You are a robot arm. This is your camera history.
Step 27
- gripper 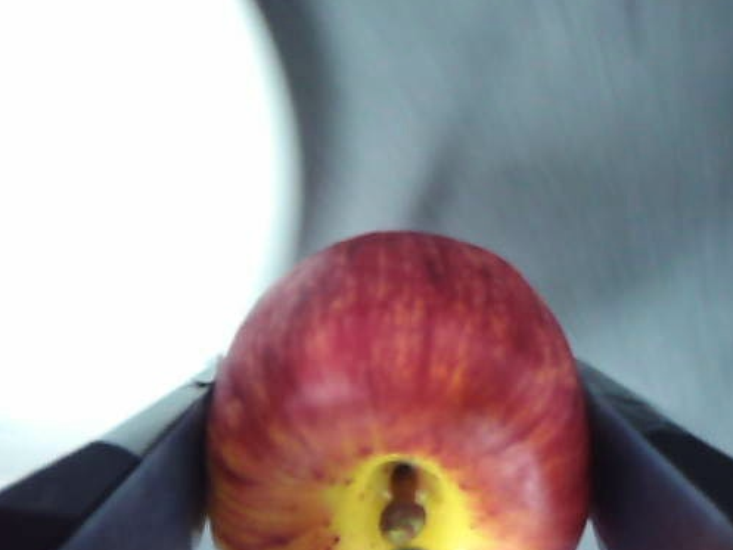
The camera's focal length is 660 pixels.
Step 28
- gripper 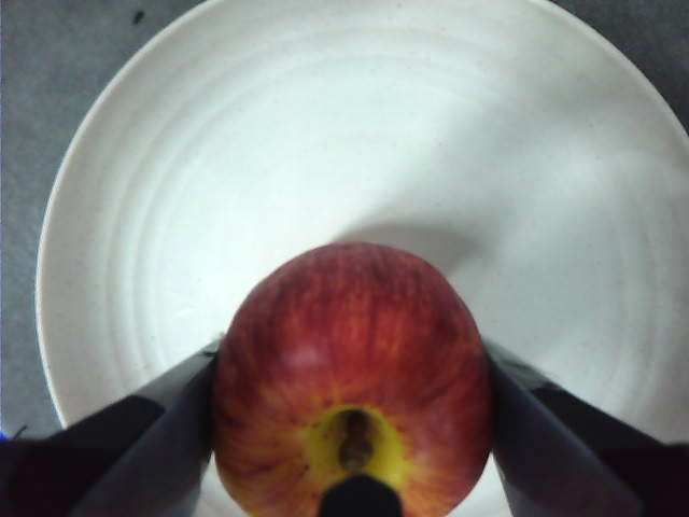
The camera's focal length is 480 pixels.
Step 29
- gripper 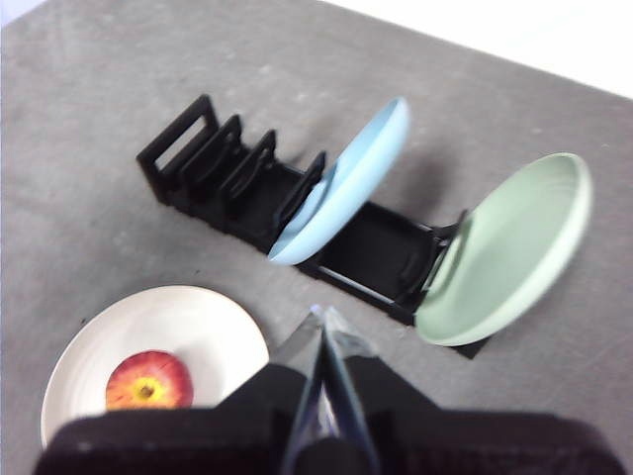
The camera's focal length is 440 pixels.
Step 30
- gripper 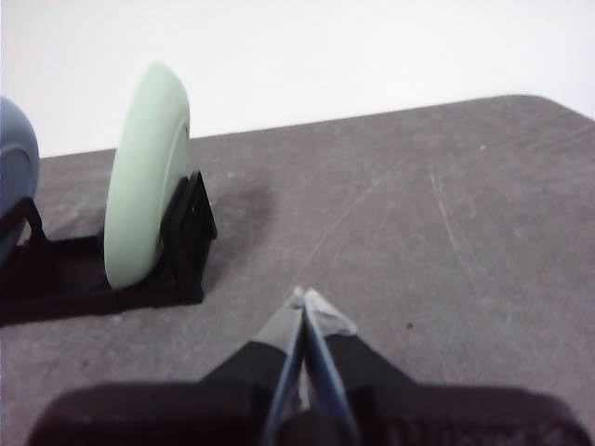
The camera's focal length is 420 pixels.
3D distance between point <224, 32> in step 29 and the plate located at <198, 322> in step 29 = 51cm
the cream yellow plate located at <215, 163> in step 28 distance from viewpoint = 15cm
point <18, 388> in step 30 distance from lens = 31cm
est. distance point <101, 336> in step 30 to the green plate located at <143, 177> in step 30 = 15cm
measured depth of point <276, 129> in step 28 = 15cm
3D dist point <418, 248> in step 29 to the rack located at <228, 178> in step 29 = 22cm
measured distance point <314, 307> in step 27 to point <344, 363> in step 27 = 1cm
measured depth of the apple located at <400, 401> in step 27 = 9cm
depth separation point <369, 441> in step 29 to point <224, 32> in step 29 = 66cm
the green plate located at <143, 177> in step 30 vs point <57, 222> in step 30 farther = Point <57, 222> in step 30
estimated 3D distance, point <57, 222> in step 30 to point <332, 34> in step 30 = 51cm
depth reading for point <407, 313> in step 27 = 10cm
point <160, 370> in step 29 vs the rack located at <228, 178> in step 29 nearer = Point <160, 370> in step 29
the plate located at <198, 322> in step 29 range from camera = 45cm
